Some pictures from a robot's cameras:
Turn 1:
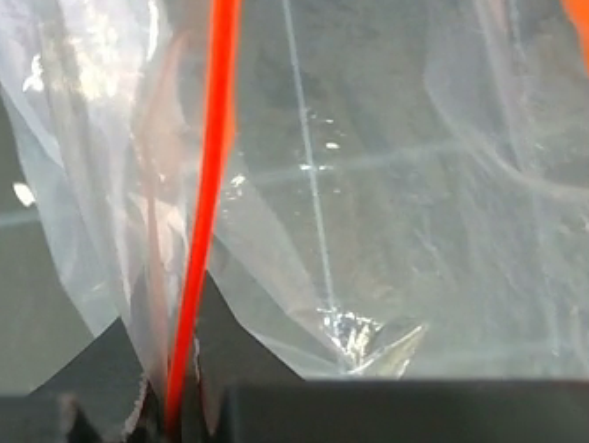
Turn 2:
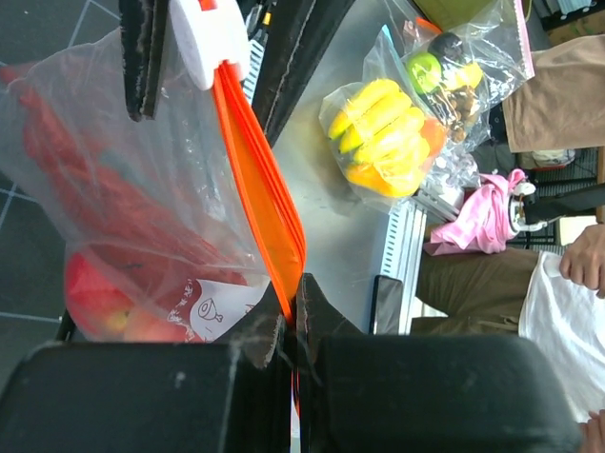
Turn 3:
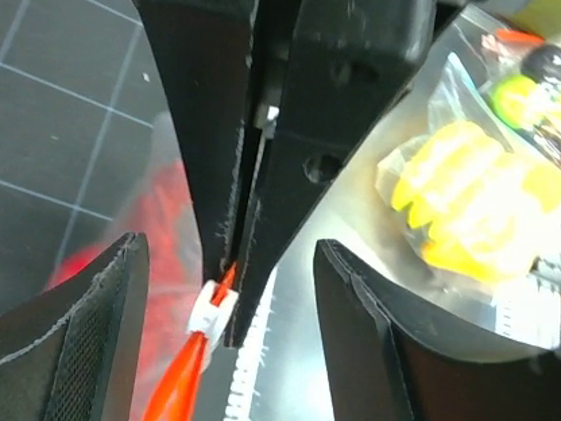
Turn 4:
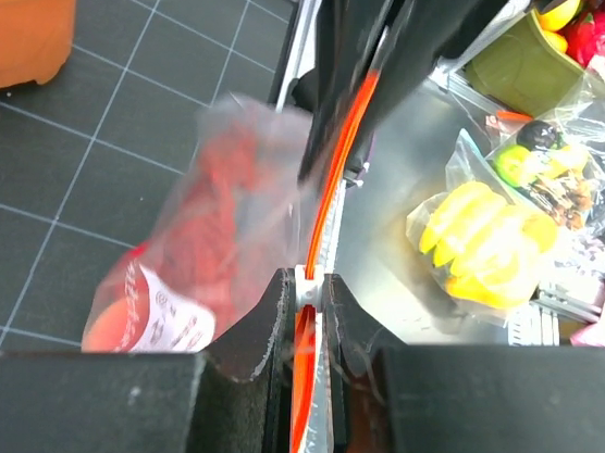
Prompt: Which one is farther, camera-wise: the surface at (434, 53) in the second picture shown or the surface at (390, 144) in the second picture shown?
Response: The surface at (434, 53) in the second picture shown

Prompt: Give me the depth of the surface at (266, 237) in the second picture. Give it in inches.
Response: 3.9 inches

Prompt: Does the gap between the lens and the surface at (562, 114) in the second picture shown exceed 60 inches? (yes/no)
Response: No

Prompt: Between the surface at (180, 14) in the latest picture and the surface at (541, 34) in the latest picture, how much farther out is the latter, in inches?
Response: 4.0 inches

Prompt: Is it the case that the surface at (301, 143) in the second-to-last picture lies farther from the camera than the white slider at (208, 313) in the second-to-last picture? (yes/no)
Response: No

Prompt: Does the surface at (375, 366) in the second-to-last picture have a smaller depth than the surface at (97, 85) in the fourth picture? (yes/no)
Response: Yes

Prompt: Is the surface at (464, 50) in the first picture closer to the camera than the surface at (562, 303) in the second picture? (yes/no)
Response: Yes

